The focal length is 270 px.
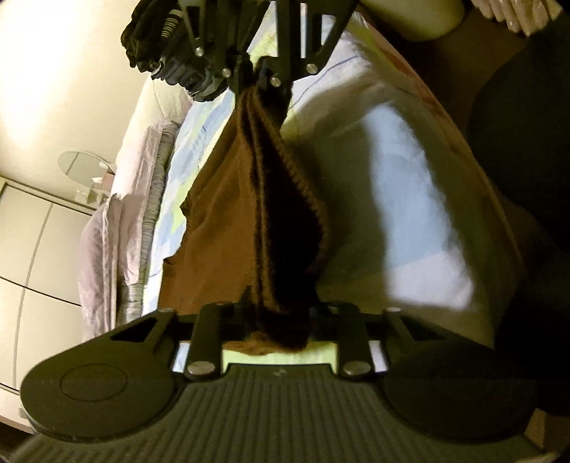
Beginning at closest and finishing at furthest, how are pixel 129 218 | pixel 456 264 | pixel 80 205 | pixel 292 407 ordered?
pixel 292 407 → pixel 456 264 → pixel 129 218 → pixel 80 205

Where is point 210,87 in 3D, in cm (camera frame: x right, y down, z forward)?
(-19.0, -37.8, 63.0)

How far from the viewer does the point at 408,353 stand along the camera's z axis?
0.061 metres

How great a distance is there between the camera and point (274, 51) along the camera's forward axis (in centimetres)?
38.4

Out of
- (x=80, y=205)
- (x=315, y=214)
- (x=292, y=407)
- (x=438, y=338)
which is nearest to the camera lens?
(x=292, y=407)

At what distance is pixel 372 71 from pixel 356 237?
0.135m

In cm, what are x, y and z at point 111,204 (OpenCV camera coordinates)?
(-58.6, -7.7, 78.6)

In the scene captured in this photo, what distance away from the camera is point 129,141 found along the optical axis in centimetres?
117.3

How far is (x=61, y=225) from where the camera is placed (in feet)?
5.549

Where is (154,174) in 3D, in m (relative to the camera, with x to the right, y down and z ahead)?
(-0.484, -0.204, 0.929)

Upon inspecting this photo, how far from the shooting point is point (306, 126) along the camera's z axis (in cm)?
22.0

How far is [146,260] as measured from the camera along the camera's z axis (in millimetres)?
792

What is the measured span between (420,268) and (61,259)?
240.8cm

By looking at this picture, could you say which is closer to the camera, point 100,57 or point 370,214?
point 370,214

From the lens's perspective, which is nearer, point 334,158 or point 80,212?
point 334,158

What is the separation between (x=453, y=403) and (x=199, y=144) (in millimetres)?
708

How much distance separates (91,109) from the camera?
47.13 inches

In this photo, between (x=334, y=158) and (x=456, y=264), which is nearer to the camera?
(x=456, y=264)

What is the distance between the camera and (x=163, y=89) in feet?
3.165

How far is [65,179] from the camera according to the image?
1.584m

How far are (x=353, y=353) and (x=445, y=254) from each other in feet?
0.218

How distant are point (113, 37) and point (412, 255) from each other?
1534 mm

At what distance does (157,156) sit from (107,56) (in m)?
0.747
